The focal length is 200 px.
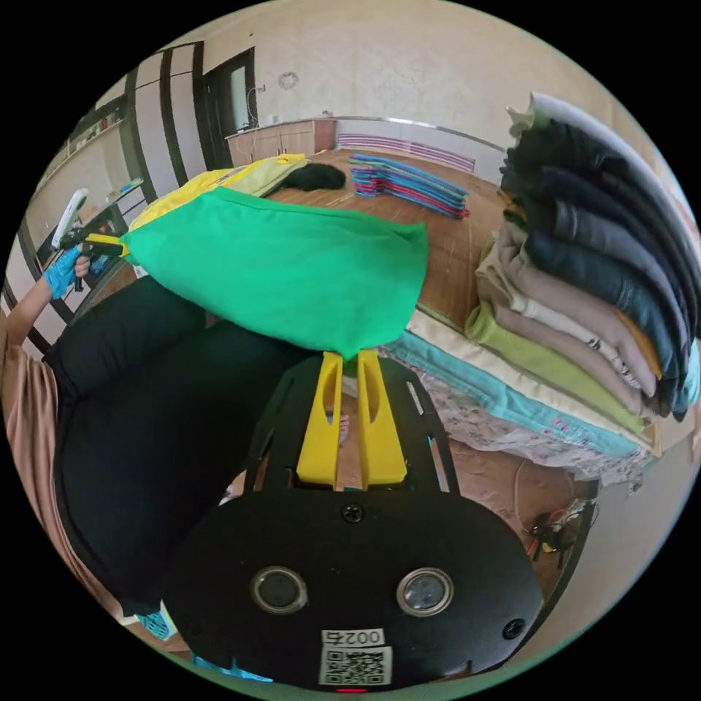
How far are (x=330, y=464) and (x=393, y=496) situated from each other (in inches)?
0.94

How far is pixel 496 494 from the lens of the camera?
2.091ft

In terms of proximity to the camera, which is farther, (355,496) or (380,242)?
(380,242)

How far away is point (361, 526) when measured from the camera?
0.136ft

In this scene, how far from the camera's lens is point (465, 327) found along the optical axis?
26.9 centimetres

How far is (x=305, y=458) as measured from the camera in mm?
64

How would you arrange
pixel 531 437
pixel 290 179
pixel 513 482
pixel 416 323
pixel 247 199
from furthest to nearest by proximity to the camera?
pixel 513 482 > pixel 290 179 > pixel 247 199 > pixel 531 437 > pixel 416 323

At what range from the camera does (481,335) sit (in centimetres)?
24.4

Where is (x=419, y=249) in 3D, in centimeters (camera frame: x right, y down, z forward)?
(11.4, -18.3, 31.8)

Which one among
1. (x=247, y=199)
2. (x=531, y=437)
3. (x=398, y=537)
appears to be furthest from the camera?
(x=247, y=199)

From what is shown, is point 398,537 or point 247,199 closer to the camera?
point 398,537

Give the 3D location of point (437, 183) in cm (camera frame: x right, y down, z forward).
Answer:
(23.0, -47.2, 42.3)

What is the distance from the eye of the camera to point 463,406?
0.338 meters

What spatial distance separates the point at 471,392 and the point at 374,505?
0.304m

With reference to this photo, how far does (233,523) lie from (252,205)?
56.4 centimetres

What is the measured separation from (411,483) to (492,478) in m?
0.984

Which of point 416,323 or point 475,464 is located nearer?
point 416,323

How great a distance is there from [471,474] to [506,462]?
0.204 meters

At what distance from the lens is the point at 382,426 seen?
0.076m

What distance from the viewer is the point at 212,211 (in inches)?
14.21

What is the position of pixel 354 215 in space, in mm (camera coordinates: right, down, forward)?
(1, -283, 364)

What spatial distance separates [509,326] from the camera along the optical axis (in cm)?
22.6

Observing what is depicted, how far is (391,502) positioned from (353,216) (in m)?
0.450
